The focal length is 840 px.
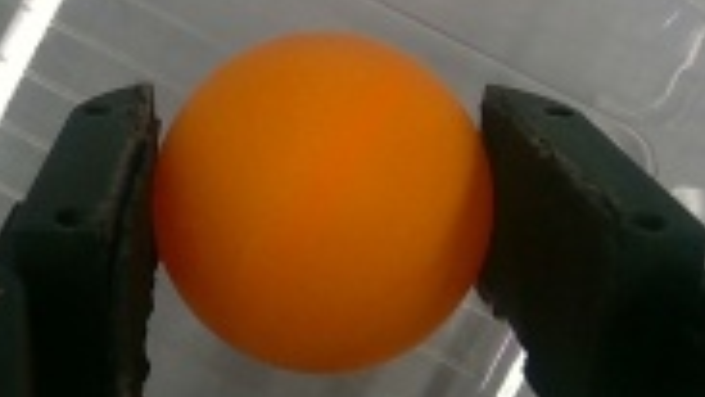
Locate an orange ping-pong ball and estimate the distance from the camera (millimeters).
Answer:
(321, 202), 77 millimeters

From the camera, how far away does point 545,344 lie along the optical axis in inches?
3.17

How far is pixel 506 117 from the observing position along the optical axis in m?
0.089

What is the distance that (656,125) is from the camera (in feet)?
0.513

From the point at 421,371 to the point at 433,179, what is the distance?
0.280ft

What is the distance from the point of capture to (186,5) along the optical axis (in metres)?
0.150

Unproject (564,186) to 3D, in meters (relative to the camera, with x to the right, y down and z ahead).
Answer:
(0.018, -0.001, 0.077)

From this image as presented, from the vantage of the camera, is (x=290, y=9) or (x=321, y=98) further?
(x=290, y=9)

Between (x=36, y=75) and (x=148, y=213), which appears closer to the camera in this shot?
(x=148, y=213)

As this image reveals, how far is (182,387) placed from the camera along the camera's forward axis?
0.522ft

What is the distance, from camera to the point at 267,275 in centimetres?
7.7

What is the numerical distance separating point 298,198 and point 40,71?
9.5 cm

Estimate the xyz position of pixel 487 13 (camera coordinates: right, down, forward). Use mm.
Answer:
(24, -34, 153)

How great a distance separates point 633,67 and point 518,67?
20 millimetres

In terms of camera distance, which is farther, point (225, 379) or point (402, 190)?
point (225, 379)

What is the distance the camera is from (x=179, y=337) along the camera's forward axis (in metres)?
0.158

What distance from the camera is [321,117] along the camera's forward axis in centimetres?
7.9
